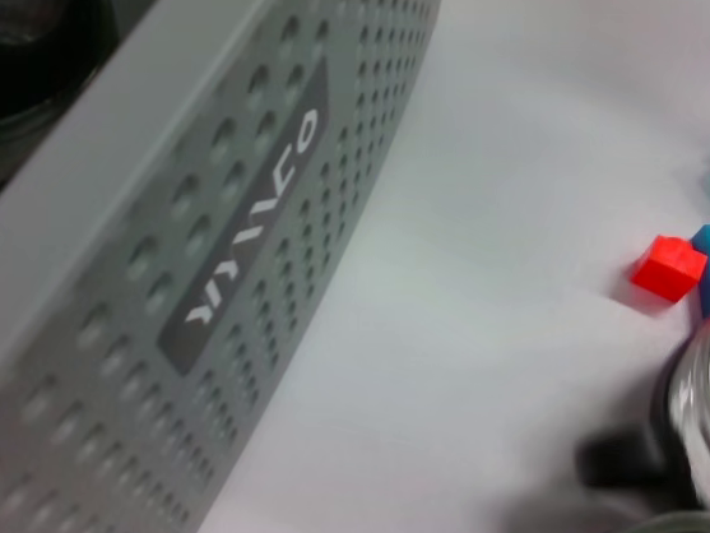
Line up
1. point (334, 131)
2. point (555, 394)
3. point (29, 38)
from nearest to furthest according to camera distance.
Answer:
point (334, 131) → point (29, 38) → point (555, 394)

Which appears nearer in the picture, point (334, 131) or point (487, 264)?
point (334, 131)

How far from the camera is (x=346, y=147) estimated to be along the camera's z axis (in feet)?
0.596

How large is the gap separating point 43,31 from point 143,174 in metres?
0.134

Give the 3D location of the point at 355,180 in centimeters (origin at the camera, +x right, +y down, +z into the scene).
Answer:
(0.0, -2.3, 21.1)

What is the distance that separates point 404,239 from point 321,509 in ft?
0.284

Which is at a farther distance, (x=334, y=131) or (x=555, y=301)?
(x=555, y=301)

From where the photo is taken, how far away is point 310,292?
0.213m

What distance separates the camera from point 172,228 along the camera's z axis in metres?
0.104

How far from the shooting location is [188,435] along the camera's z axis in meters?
0.155

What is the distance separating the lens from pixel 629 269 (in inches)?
9.70

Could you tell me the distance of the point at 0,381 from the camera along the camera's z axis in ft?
0.260

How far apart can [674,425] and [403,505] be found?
7.2 centimetres

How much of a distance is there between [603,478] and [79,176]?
165mm

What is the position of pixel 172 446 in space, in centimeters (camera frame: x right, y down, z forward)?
(-3.5, 3.4, 14.7)

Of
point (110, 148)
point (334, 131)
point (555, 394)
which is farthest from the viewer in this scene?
point (555, 394)

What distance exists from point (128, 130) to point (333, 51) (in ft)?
0.198

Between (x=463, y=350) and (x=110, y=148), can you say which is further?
(x=463, y=350)

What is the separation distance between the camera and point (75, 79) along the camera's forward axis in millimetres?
218

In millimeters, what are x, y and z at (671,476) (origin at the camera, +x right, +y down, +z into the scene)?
(75, 50, 191)

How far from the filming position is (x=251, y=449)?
0.709 ft

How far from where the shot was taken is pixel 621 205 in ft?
0.840
